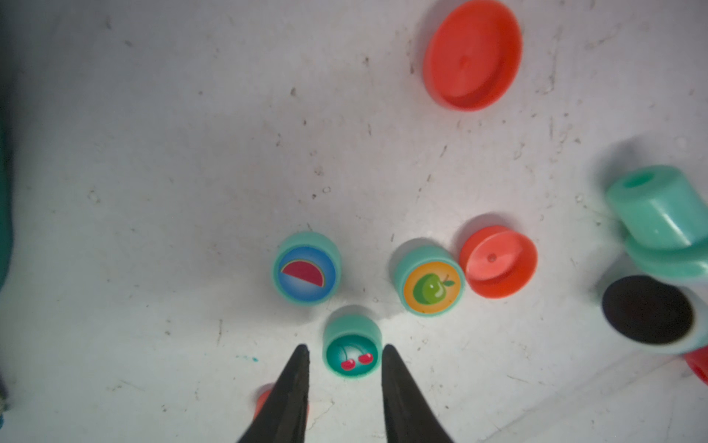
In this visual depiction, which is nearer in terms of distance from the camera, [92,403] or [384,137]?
[384,137]

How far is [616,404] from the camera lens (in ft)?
0.43

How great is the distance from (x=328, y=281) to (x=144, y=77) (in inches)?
3.38

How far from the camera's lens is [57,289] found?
0.330ft

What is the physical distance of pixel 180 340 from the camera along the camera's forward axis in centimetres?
11.0

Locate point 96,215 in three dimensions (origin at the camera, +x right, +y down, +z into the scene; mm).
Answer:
(-92, -1, 91)

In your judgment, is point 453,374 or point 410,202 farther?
point 453,374

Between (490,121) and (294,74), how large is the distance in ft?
0.22

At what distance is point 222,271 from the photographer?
0.10 meters

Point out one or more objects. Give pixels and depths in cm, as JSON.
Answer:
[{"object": "cherry sticker", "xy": [351, 354], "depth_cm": 10.5}, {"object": "apple cap", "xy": [430, 284], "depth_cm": 9.6}, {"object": "watermelon cap", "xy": [306, 272], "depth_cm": 9.2}]

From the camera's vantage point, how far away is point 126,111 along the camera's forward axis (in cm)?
8.0

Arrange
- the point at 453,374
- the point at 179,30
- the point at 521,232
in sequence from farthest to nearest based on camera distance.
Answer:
the point at 453,374, the point at 521,232, the point at 179,30

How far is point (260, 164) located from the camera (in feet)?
0.28

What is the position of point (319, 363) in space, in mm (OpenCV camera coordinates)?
(-13, 64, 117)

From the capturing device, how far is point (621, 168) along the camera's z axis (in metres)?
0.09

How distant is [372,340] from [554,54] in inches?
4.46

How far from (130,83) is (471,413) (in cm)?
19.6

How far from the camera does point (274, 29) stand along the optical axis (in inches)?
2.92
